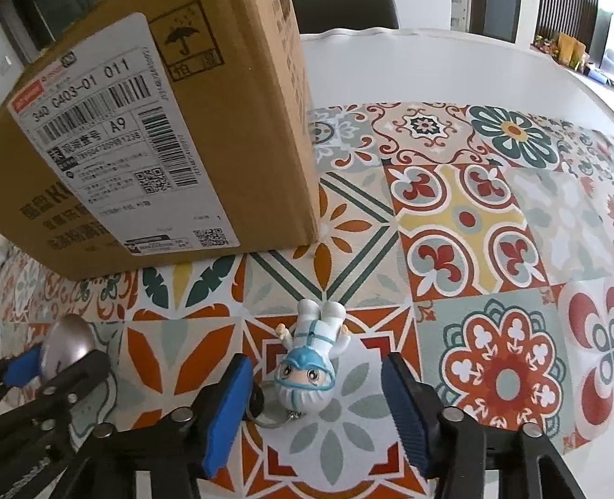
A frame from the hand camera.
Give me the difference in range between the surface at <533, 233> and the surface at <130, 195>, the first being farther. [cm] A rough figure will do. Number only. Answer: 3
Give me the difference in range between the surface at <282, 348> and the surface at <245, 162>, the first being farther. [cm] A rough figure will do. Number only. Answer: 3
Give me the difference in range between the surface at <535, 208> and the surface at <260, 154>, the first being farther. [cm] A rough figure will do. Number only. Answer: 5
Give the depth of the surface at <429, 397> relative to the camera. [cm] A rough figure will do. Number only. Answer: 7
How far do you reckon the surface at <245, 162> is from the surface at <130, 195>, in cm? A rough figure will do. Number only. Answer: 6
